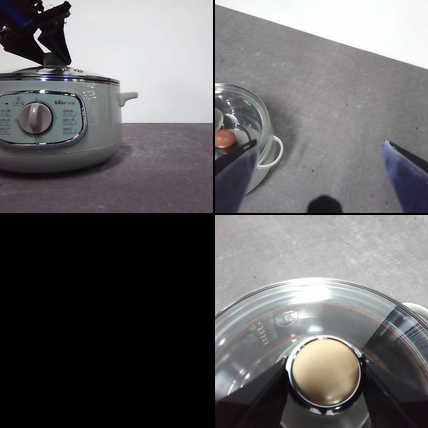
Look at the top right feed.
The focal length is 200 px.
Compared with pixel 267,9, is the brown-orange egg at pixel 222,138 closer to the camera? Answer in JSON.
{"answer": true}
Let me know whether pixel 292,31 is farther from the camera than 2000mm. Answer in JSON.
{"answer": false}
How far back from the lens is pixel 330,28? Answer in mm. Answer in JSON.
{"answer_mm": 785}
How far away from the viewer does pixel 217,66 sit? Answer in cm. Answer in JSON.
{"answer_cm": 67.4}
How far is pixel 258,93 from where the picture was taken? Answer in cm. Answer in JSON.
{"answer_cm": 63.2}
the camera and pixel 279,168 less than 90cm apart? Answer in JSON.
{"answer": true}
